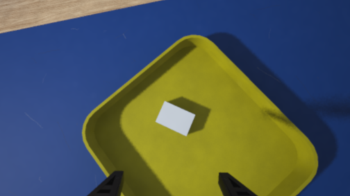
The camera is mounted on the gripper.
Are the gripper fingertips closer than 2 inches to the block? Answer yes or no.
no
